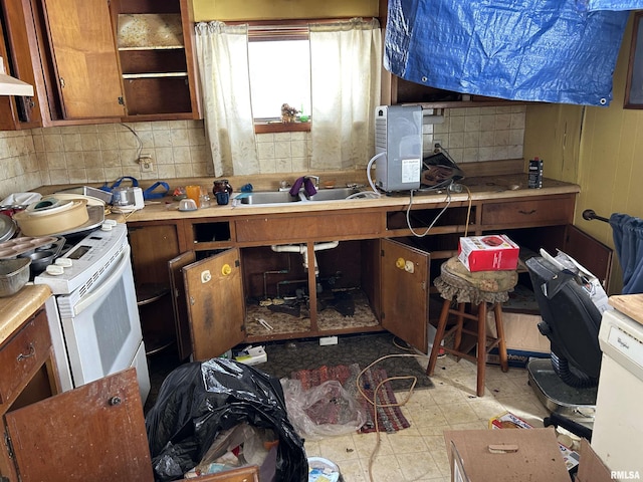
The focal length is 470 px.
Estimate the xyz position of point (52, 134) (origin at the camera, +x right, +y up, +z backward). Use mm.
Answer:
(-1645, 655, -2863)

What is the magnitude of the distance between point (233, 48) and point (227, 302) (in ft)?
4.88

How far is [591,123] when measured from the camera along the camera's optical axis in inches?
98.3

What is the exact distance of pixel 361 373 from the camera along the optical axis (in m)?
2.45

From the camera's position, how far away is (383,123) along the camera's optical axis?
256 cm

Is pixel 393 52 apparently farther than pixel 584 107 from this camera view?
No

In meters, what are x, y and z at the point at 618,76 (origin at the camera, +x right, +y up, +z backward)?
(1.44, 0.79, -2.26)

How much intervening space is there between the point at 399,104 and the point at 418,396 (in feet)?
5.12

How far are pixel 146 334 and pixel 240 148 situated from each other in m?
1.24

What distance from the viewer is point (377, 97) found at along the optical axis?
288cm

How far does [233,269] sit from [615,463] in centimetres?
184

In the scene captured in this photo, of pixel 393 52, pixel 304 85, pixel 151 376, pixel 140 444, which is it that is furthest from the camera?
pixel 304 85

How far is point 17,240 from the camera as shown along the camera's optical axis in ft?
5.64

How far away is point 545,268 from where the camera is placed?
1810mm

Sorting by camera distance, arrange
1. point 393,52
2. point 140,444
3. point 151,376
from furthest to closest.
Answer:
point 151,376, point 393,52, point 140,444

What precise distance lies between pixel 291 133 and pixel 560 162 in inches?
64.7

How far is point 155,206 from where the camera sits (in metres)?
2.63

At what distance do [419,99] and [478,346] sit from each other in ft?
5.18

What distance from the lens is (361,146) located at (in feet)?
9.77

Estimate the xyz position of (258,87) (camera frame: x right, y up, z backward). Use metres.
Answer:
(-0.40, 0.97, -2.95)

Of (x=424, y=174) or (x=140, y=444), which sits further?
(x=424, y=174)

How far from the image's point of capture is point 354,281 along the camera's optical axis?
329 centimetres

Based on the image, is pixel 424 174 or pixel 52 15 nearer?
pixel 52 15
